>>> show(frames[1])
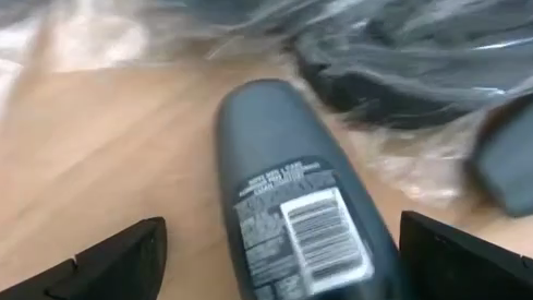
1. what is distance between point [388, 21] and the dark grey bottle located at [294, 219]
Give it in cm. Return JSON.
{"result_cm": 7.2}
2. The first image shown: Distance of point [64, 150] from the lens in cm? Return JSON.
{"result_cm": 10.0}
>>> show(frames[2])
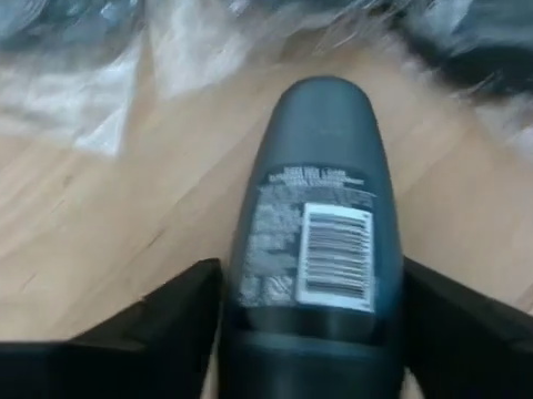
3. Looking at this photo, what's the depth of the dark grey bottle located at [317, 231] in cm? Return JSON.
{"result_cm": 8.0}
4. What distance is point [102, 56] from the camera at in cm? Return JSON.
{"result_cm": 10.6}
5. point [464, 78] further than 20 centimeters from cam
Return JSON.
{"result": false}
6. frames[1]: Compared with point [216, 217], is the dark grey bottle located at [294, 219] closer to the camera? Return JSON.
{"result": true}
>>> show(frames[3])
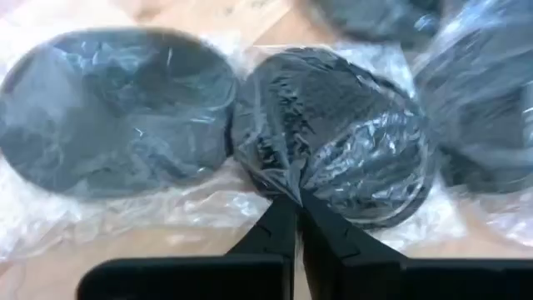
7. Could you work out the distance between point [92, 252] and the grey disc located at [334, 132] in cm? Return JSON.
{"result_cm": 10.6}
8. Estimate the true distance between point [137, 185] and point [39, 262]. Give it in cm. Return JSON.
{"result_cm": 4.1}
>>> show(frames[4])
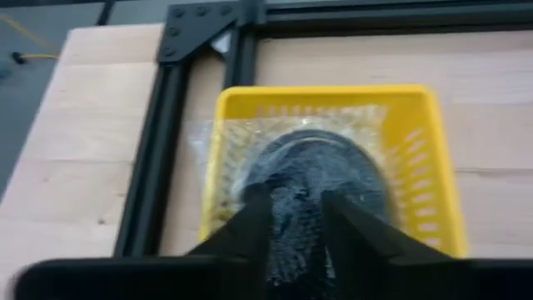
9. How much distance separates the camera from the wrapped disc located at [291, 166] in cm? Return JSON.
{"result_cm": 12.1}
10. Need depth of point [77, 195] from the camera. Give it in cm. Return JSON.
{"result_cm": 19.9}
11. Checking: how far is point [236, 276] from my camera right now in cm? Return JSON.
{"result_cm": 4.8}
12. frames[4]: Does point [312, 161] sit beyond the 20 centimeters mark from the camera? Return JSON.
{"result": false}
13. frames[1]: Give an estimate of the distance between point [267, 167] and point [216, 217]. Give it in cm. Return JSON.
{"result_cm": 2.8}
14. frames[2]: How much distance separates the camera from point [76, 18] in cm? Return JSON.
{"result_cm": 10.6}
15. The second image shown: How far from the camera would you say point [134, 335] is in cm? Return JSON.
{"result_cm": 6.1}
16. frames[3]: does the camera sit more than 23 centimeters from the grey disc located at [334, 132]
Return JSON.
{"result": false}
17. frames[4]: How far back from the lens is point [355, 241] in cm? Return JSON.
{"result_cm": 7.1}
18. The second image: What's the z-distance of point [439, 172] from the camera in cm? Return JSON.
{"result_cm": 10.1}
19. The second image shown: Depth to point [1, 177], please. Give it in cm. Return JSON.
{"result_cm": 10.8}
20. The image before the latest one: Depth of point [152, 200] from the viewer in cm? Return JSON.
{"result_cm": 10.7}
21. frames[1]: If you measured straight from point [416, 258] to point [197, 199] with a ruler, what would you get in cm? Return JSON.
{"result_cm": 6.4}
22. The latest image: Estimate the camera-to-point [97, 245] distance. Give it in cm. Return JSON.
{"result_cm": 18.3}
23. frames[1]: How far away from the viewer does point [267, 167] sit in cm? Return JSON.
{"result_cm": 9.1}
